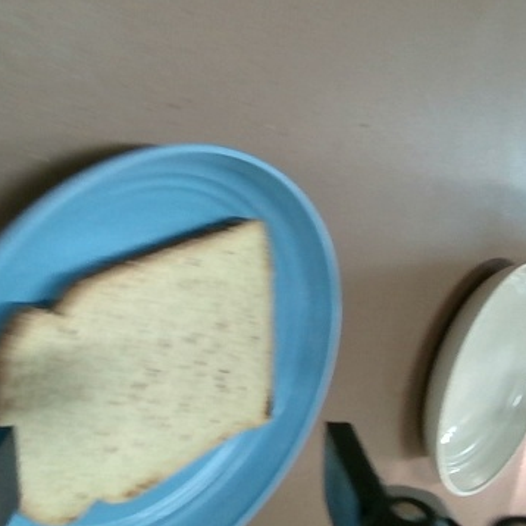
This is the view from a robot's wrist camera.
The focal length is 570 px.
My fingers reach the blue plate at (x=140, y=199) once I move 0.017 metres to the left, 0.067 metres up and 0.070 metres forward.
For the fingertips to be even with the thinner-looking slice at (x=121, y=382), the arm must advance 0.065 metres.
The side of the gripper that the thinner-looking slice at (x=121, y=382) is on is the left.
